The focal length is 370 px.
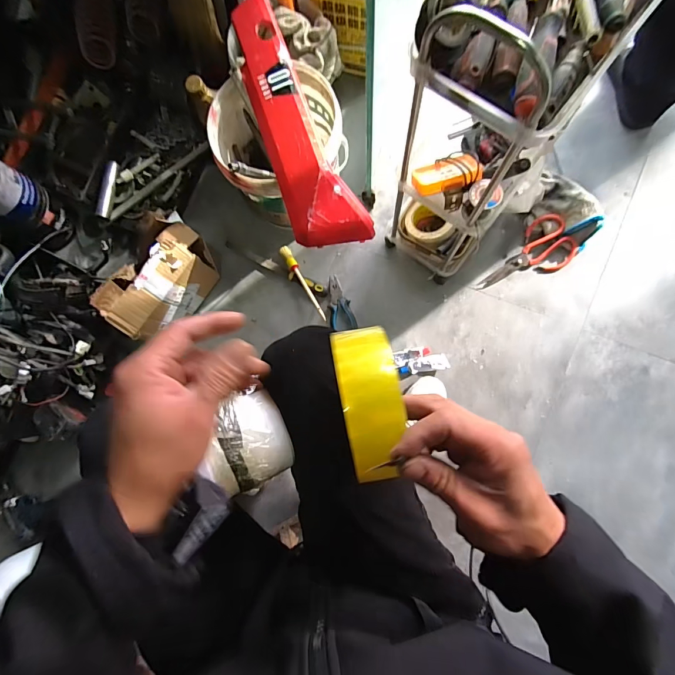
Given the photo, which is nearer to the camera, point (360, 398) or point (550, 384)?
point (360, 398)

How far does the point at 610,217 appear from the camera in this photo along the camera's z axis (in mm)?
906

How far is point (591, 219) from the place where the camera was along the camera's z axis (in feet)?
2.808

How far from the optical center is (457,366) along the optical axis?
2.913 ft

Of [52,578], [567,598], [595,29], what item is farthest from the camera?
[595,29]

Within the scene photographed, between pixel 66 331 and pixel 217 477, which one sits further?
pixel 66 331

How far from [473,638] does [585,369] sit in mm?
796

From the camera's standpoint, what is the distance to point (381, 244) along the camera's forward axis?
3.080 feet

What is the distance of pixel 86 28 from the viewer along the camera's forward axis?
0.920 metres

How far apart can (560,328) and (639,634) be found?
73.4 centimetres

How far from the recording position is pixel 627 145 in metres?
0.901

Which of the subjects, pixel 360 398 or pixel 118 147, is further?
pixel 118 147

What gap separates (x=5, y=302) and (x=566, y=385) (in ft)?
4.279

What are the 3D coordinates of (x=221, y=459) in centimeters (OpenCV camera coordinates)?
(-12.3, 12.9, 38.5)

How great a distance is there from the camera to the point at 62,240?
999 mm

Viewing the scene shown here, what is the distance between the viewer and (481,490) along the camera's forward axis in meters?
0.255

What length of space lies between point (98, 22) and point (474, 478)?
1.296 m

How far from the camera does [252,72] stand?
74.0 cm

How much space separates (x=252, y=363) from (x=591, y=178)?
101.9cm

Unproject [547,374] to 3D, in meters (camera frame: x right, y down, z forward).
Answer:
(0.481, 0.087, 0.868)

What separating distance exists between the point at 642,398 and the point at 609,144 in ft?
1.934

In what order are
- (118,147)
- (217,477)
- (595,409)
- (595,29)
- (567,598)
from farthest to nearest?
(118,147), (595,409), (595,29), (217,477), (567,598)

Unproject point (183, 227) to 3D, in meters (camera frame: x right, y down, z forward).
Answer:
(-0.343, -0.243, 0.826)
